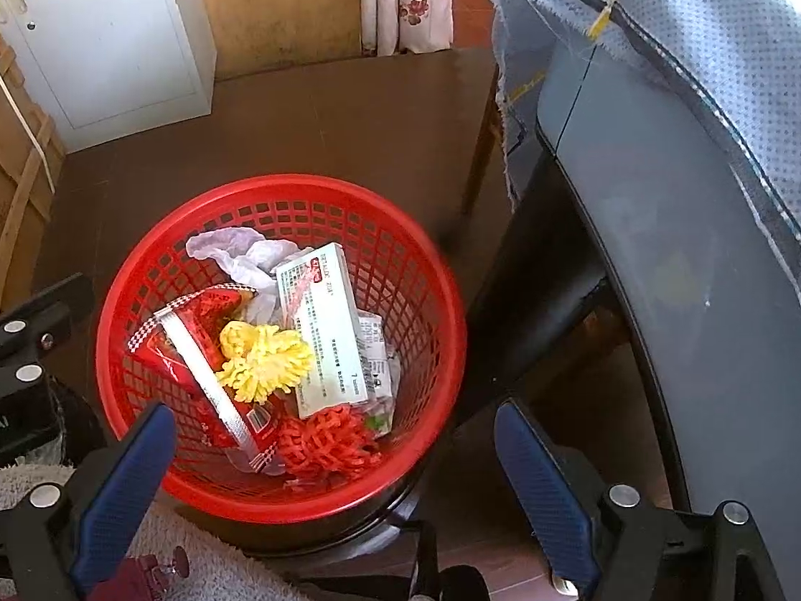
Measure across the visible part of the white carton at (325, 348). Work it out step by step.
Physical size ~ 10.0 cm
Endpoints: (308, 249), (335, 406)
Size in the image = sqrt((335 - 308)**2 + (406 - 249)**2) = 159 px
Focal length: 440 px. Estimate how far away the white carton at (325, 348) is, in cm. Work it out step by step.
Depth = focal length * physical size / size in the image = 440 * 10.0 / 159 = 27.7 cm
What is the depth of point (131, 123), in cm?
114.4
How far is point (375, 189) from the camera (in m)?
1.033
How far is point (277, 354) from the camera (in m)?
0.250
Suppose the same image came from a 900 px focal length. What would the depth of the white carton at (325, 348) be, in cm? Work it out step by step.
Depth = focal length * physical size / size in the image = 900 * 10.0 / 159 = 56.6 cm
